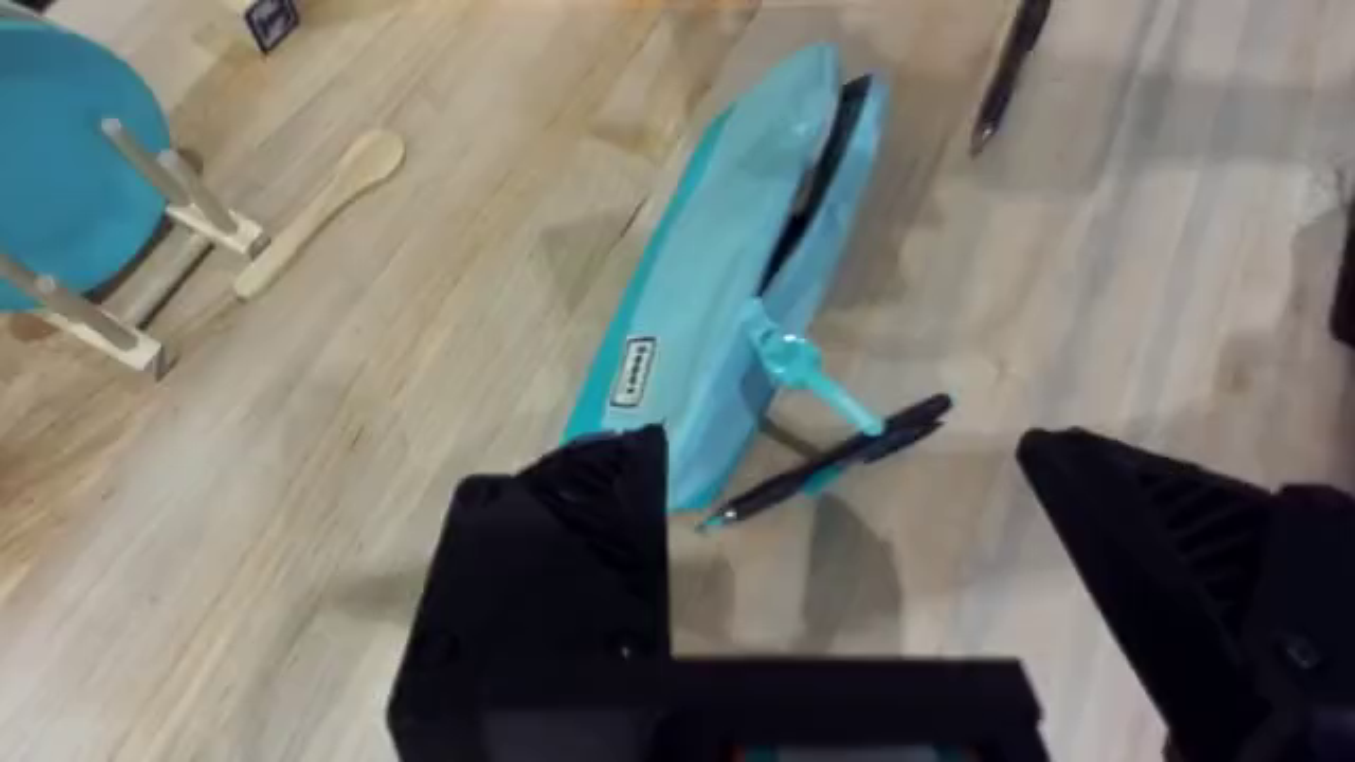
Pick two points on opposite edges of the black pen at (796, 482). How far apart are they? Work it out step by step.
True span ≈ 14.1 cm
Edge pixels: (701, 530), (950, 405)
Span in the image = √((950 - 701)² + (530 - 405)²) = 279 px
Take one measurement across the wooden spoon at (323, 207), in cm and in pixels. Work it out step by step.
True span ≈ 11.1 cm
Edge pixels: (237, 294), (395, 135)
Span in the image = √((395 - 237)² + (294 - 135)²) = 224 px
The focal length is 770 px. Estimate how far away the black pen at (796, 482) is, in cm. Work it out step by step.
Depth = focal length · true span / span in the image = 770 · 14.1 / 279 = 38.9 cm
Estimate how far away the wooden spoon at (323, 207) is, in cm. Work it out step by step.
Depth = focal length · true span / span in the image = 770 · 11.1 / 224 = 38.2 cm
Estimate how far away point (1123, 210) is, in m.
0.45
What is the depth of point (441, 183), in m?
0.40
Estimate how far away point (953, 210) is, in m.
0.43
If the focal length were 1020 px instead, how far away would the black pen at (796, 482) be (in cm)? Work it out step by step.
Depth = focal length · true span / span in the image = 1020 · 14.1 / 279 = 51.5 cm
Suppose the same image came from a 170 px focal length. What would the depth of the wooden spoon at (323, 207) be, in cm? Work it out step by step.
Depth = focal length · true span / span in the image = 170 · 11.1 / 224 = 8.4 cm
